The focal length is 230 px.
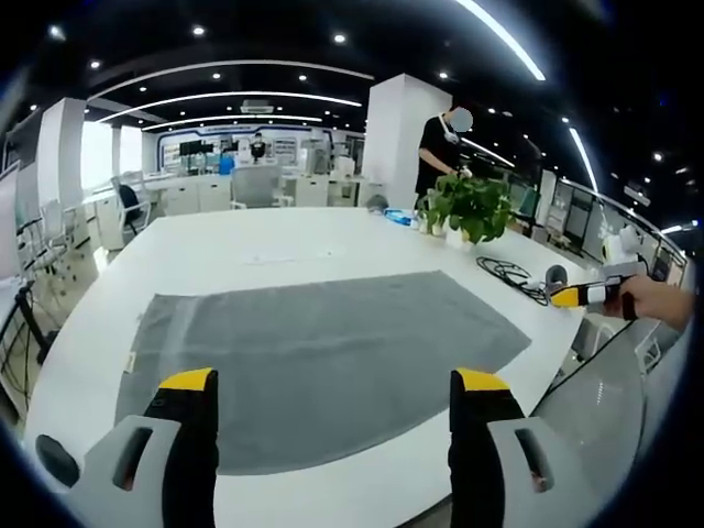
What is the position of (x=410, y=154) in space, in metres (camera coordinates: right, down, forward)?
(1.048, -1.752, 3.215)

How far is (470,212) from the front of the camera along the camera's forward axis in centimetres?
71.6

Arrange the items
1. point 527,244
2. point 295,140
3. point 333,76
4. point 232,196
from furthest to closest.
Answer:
point 295,140
point 333,76
point 232,196
point 527,244

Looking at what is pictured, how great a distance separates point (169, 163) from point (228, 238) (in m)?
6.86

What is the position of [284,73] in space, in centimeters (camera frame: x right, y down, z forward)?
(-113.4, -374.1, 322.0)

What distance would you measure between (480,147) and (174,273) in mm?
6146

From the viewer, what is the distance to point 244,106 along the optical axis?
481.0cm

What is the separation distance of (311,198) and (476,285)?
2546mm

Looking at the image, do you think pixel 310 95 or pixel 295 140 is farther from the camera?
pixel 295 140

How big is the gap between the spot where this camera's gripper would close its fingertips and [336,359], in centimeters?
20.6

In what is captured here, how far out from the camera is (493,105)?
9.330 ft

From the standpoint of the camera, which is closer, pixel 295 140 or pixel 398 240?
pixel 398 240

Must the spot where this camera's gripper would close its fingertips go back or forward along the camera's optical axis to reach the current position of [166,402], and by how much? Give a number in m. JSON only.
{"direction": "back", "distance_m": 0.063}

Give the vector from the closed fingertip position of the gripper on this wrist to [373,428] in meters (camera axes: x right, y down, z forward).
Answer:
(0.037, 0.133, 0.094)

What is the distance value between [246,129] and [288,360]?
6.83 metres

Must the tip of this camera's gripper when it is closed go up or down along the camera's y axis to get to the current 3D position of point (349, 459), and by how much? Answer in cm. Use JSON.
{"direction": "down", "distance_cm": 14.8}

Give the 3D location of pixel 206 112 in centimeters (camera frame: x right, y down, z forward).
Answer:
(-380.0, -429.1, 456.6)

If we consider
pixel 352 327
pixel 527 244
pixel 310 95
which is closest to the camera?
pixel 352 327

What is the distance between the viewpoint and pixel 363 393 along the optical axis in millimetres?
265

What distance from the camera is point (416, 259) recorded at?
0.69 metres

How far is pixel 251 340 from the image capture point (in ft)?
1.06

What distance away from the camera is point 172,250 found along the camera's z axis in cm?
56.6

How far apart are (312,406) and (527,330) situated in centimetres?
48.8

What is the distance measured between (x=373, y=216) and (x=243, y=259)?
0.73m

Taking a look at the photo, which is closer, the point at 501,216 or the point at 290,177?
the point at 501,216

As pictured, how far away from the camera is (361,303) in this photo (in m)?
0.45

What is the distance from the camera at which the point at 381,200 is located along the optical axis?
1.20 metres
